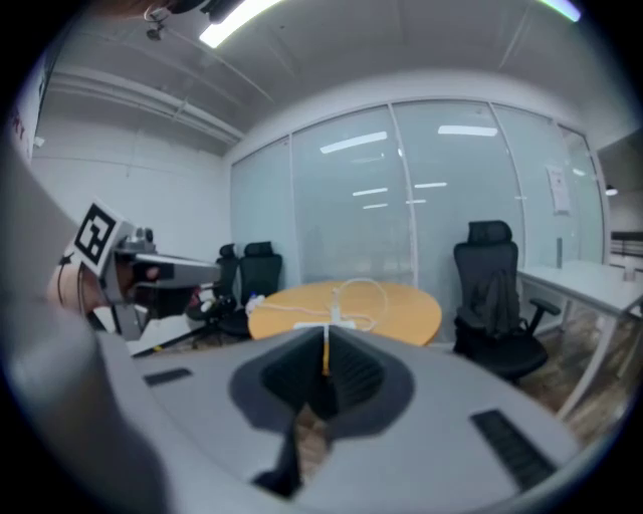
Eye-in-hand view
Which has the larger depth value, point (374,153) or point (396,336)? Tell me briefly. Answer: Farther: point (374,153)
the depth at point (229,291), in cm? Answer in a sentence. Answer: That's 162.4 centimeters.
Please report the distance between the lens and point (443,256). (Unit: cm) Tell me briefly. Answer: Around 101.0 centimeters.
